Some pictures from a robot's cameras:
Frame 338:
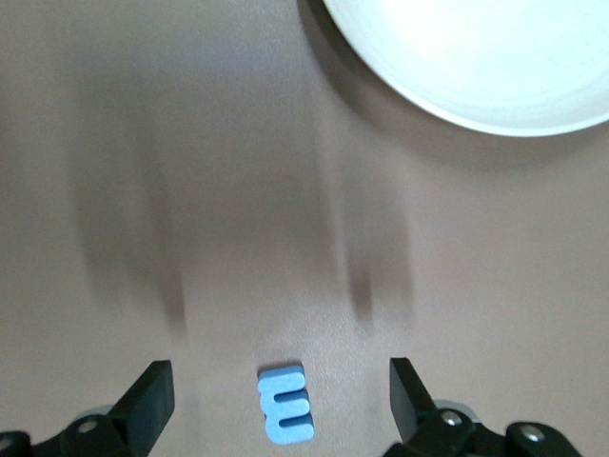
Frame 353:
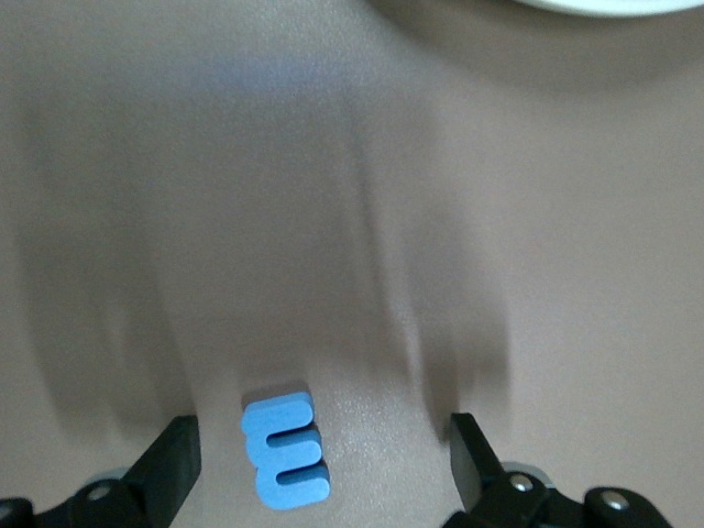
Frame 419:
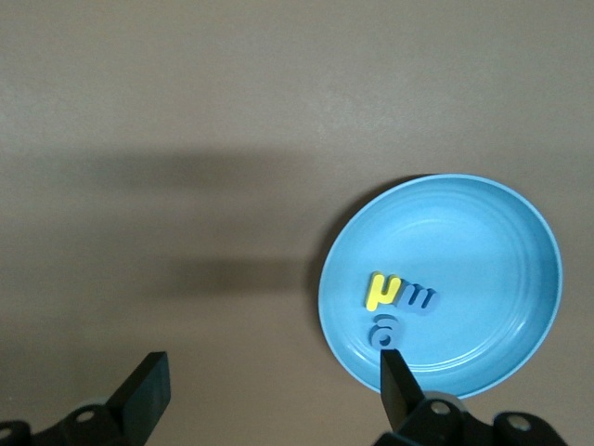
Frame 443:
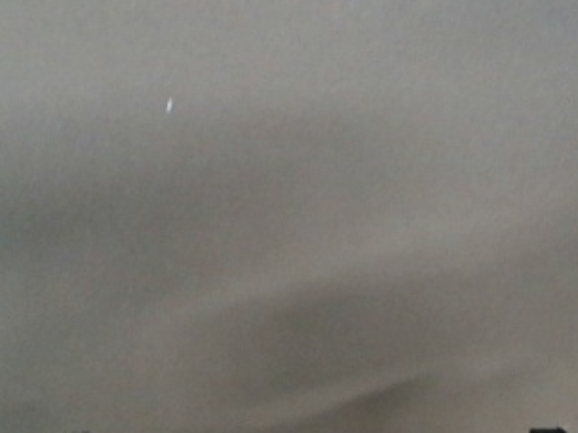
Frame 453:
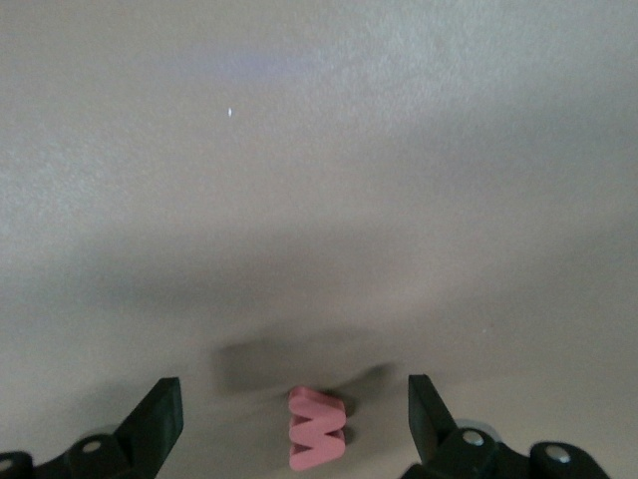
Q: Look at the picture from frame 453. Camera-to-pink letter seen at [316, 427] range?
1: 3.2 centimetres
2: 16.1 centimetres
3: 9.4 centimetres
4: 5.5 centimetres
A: 2
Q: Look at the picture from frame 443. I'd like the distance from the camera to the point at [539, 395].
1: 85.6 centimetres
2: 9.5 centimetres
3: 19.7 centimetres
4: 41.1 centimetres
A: 3
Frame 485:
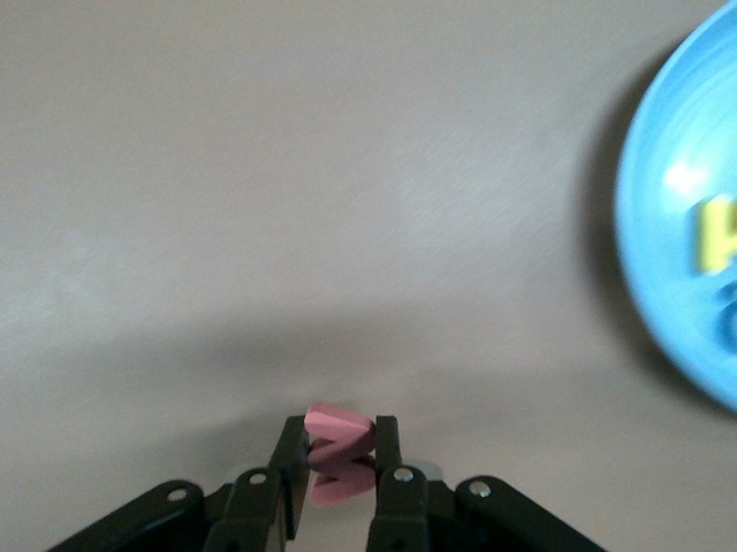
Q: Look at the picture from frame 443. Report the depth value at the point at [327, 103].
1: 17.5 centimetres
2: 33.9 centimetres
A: 1
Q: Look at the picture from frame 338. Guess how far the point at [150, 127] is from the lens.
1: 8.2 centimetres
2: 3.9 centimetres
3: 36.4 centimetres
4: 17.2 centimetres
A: 4
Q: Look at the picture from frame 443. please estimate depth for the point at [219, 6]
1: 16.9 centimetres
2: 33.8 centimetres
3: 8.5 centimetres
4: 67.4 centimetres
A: 1
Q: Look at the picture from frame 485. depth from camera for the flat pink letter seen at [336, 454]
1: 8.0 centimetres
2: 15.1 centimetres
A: 2
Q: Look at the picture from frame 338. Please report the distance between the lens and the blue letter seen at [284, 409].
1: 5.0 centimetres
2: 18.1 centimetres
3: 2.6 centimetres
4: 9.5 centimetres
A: 2
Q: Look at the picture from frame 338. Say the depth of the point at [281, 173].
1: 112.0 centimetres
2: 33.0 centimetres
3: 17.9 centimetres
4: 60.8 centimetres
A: 3
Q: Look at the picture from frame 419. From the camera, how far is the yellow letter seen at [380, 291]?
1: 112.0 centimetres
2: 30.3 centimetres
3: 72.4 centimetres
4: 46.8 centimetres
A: 2
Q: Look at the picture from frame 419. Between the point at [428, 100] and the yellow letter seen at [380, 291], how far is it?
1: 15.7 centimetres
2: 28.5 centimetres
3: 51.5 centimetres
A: 1
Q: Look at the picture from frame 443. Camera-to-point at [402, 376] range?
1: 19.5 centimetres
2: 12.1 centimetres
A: 1
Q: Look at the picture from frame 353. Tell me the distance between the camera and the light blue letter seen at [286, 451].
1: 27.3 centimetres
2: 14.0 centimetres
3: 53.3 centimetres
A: 2
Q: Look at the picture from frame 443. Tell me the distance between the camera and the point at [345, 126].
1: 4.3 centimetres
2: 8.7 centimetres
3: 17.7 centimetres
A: 3
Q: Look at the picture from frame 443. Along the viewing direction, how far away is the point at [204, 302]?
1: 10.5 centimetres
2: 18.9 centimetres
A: 2
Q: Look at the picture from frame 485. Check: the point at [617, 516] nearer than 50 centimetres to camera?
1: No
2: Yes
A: 2
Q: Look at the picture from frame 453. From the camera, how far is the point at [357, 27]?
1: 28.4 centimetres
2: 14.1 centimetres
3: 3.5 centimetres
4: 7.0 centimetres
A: 2
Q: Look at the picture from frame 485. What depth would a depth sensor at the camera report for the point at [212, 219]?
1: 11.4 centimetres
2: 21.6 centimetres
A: 2
